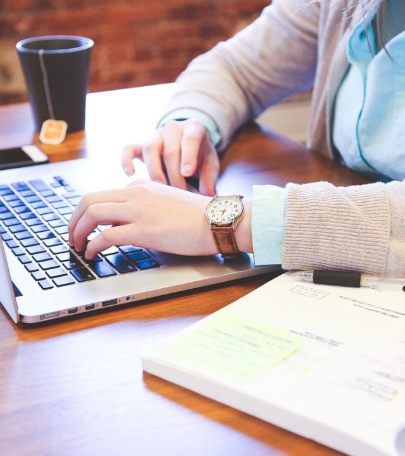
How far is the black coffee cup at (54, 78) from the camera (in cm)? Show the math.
Opposite edges: (67, 35), (67, 133)
True size ~ 11.4 cm
Size in the image = 133 - 35 = 98 px
Focal length ~ 1020 px
Distance = focal length * true size / size in the image = 1020 * 11.4 / 98 = 118.7 cm
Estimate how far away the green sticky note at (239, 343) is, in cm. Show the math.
Opposite edges: (161, 353), (300, 343)
True size ~ 9.8 cm
Size in the image = sqrt((300 - 161)**2 + (353 - 343)**2) = 139 px
Distance = focal length * true size / size in the image = 1020 * 9.8 / 139 = 71.9 cm
